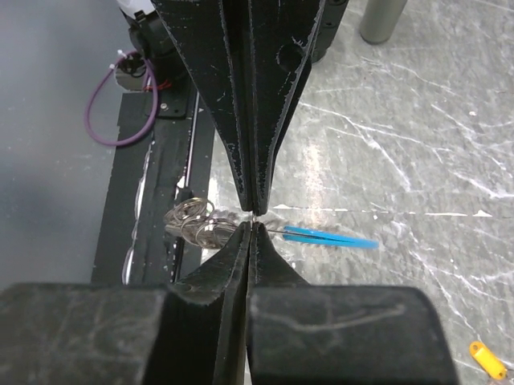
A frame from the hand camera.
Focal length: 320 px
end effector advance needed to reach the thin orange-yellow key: 2.2 cm
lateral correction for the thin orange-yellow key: Right 28.8 cm
